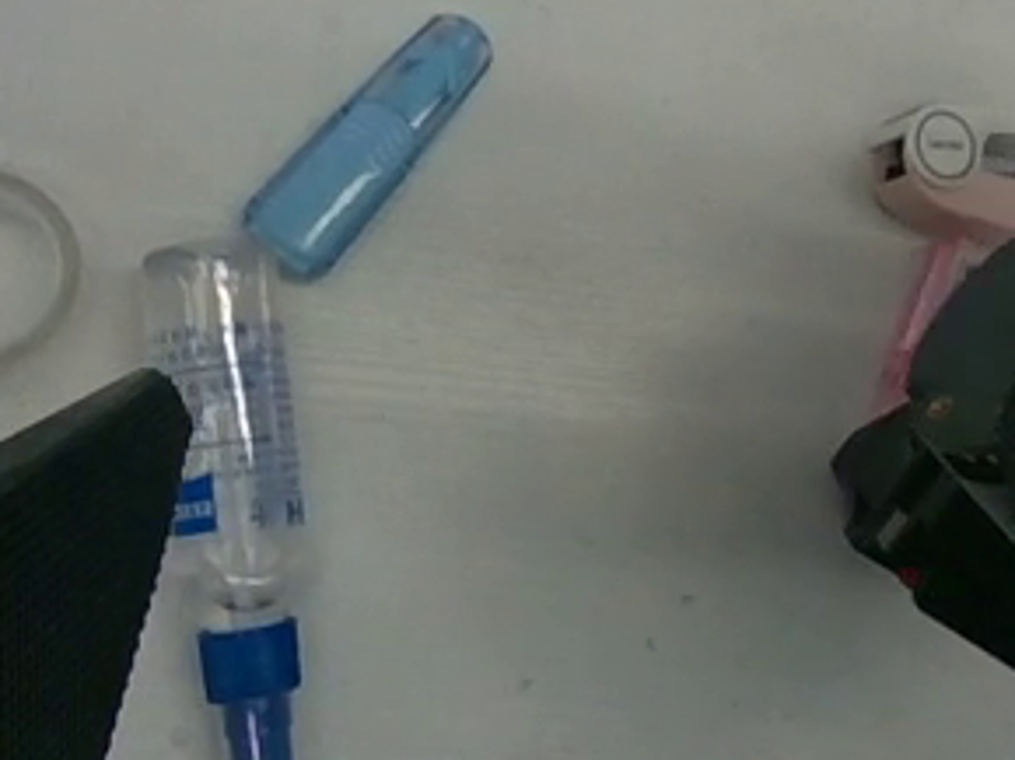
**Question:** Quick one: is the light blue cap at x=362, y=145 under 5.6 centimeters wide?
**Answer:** Yep.

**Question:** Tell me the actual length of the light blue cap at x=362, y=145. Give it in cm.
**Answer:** 8.5

